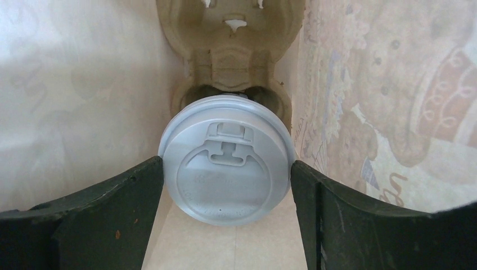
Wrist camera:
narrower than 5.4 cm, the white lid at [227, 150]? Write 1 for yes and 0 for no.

0

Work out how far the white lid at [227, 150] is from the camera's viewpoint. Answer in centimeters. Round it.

14 cm

